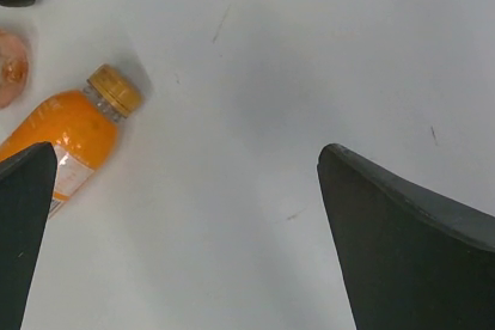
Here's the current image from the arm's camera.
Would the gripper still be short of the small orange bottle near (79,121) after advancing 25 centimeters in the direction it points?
no
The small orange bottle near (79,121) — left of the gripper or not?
yes
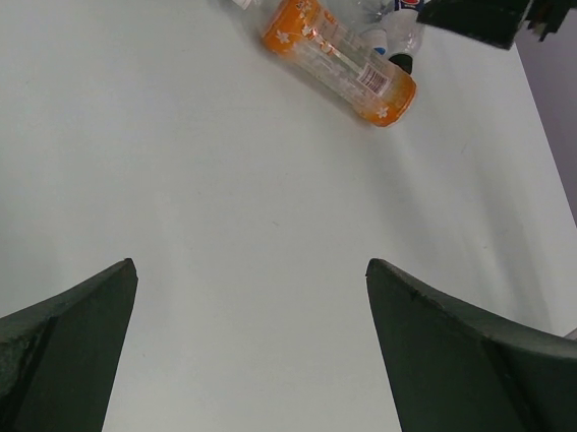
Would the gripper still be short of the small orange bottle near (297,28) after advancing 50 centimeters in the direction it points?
no
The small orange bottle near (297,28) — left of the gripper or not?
no
